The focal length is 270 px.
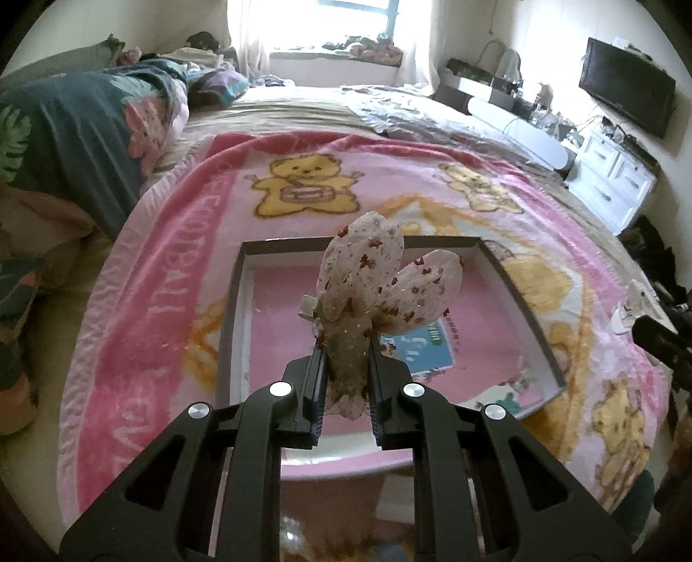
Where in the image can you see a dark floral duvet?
(78,130)

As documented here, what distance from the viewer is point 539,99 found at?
4.487 feet

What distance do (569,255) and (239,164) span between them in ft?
2.27

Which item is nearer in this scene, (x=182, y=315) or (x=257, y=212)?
(x=182, y=315)

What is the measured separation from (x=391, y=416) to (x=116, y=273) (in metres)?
0.36

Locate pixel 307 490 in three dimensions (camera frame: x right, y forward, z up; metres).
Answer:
(-0.028, 0.148, -0.158)

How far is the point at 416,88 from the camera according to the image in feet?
6.99

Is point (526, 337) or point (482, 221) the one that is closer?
point (526, 337)

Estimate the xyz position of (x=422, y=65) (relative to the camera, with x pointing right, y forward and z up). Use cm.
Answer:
(75.7, 194.0, 207.9)

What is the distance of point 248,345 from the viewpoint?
0.23 metres

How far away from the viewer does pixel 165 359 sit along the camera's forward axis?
20.6 centimetres

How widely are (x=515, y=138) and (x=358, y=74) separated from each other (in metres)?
1.64

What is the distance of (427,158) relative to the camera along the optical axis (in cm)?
57.7

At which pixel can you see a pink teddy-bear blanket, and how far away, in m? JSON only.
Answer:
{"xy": [173, 242], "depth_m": 0.305}

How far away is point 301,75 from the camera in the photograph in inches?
79.87

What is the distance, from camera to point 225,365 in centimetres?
18.2

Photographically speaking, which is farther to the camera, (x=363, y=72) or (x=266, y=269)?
(x=363, y=72)

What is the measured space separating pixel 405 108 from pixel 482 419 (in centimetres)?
127.6

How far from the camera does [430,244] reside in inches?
12.54
